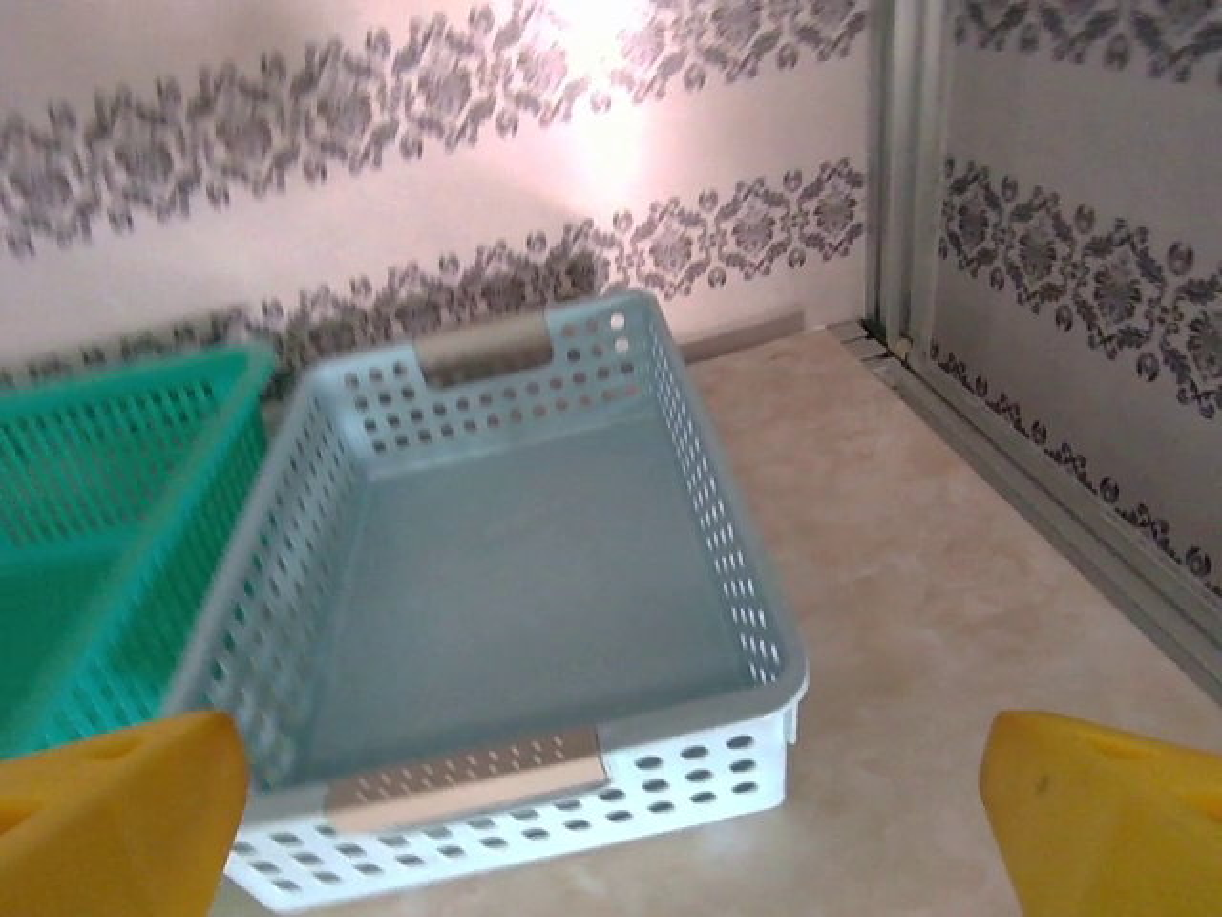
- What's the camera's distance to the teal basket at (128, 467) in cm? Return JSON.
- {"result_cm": 45.6}
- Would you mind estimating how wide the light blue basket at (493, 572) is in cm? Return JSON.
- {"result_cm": 20.7}
